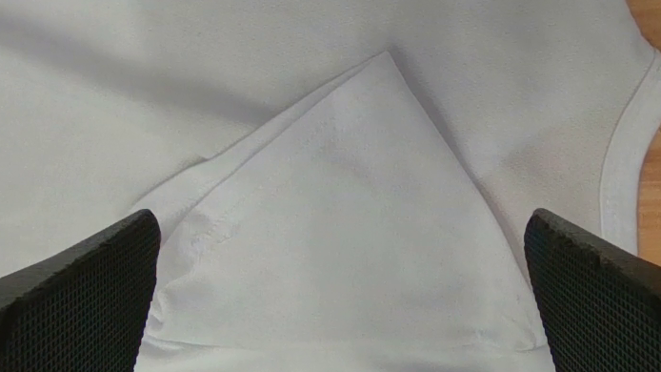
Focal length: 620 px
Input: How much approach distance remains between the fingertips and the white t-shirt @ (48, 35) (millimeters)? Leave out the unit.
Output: 118
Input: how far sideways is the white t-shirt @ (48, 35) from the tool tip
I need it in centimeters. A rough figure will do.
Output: 13 to the left
